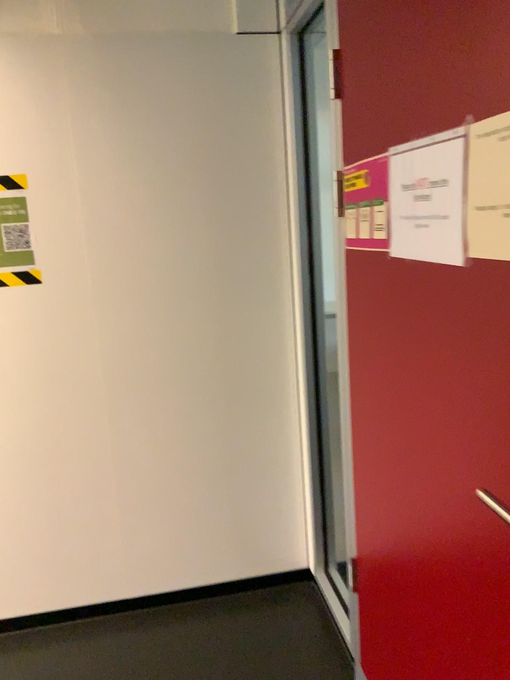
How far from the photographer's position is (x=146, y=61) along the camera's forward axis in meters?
1.93

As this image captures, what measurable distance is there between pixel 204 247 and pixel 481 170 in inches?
51.4

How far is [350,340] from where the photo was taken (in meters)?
1.62

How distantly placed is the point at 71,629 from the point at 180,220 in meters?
1.61

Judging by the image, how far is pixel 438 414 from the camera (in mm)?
1106

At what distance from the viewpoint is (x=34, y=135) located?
1.90 meters

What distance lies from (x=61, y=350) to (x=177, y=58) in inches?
43.0

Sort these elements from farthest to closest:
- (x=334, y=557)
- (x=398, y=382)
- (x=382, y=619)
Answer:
(x=334, y=557) → (x=382, y=619) → (x=398, y=382)

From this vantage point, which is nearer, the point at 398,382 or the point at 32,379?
the point at 398,382

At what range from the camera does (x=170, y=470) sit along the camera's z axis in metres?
2.18

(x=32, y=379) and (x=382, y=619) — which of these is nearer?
(x=382, y=619)

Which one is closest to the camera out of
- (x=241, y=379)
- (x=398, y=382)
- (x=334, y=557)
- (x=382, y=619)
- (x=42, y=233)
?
(x=398, y=382)

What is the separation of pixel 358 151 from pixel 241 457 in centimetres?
127

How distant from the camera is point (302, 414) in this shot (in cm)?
223

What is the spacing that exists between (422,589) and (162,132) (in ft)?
5.26

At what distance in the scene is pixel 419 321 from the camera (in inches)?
44.9

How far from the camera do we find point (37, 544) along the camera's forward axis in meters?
2.14

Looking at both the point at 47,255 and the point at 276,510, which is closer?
the point at 47,255

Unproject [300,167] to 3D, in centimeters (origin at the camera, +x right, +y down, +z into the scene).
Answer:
(16, -58, 199)

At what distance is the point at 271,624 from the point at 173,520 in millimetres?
540

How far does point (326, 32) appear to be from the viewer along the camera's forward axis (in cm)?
181

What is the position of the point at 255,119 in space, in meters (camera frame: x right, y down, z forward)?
(0.00, -0.76, 2.02)

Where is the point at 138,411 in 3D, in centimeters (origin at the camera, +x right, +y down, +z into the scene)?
(-43, 29, 212)
